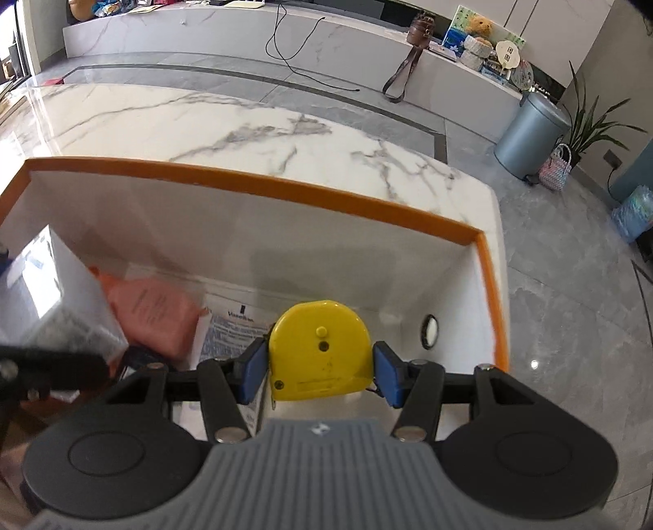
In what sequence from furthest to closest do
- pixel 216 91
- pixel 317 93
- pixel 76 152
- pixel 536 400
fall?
pixel 317 93 → pixel 216 91 → pixel 76 152 → pixel 536 400

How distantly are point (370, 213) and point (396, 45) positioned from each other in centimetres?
141.7

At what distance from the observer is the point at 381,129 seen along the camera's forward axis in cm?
112.4

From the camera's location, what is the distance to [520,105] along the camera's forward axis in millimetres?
1056

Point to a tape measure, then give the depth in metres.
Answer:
[320, 351], 0.135 metres

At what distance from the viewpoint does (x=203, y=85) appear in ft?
3.638

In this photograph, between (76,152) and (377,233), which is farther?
(76,152)

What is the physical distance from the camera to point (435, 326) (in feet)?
0.596

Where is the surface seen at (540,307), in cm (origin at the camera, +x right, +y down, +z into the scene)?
(72.5, 10.8, 82.1)

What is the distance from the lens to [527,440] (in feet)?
0.154

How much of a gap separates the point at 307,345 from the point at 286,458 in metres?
0.090

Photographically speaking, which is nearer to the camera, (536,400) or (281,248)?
(536,400)

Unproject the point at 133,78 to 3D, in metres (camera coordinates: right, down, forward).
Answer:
(-0.979, -1.020, 1.112)

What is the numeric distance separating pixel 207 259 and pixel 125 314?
0.067 meters

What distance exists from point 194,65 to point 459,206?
157.1cm

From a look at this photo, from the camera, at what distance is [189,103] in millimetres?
351

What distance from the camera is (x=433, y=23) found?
0.977 m

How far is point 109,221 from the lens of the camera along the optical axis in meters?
0.168
